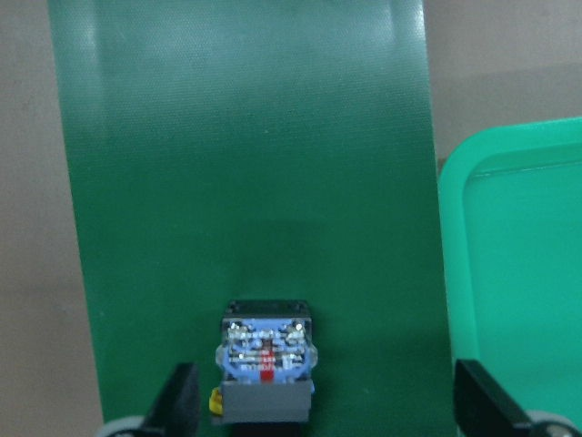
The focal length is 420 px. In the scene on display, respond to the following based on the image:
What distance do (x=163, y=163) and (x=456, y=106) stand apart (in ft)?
0.563

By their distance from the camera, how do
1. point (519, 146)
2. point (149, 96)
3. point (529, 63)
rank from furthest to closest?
point (529, 63)
point (519, 146)
point (149, 96)

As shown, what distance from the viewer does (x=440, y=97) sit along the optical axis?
9.64 inches

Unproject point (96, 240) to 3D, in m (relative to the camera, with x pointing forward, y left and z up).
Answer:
(0.166, 0.079, -0.010)

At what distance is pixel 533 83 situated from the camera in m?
0.247

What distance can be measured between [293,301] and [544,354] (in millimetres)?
176

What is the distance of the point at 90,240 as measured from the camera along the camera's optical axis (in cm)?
16.6

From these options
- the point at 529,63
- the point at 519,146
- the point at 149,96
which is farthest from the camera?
the point at 529,63

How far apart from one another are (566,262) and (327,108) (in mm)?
182

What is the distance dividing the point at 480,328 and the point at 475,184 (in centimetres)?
8.5

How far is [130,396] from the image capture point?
17.0 cm

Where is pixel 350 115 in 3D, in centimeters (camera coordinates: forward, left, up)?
(16.9, -2.2, 4.0)

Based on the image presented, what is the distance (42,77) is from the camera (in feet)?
0.763

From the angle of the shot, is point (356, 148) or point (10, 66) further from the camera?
point (10, 66)

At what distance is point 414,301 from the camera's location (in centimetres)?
17.5

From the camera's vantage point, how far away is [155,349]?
0.556ft

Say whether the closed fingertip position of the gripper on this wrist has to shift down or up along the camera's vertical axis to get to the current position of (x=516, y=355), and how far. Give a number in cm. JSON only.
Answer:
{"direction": "down", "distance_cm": 2.3}

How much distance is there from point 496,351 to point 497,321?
18mm

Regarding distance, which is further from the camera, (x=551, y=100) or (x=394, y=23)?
(x=551, y=100)

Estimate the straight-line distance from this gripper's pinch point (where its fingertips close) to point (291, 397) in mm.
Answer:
17

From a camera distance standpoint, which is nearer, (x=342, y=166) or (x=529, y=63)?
(x=342, y=166)

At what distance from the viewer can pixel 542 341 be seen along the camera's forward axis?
0.249 metres

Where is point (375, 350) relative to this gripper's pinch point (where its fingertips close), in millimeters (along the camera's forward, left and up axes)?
(15, -22, 4)

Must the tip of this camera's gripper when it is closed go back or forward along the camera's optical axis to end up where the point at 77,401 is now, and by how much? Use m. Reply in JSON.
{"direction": "forward", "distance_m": 0.081}

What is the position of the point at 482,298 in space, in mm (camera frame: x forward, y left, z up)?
(247, -110, -49)

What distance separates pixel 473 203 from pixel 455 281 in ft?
0.175

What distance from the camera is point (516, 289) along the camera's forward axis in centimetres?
24.8
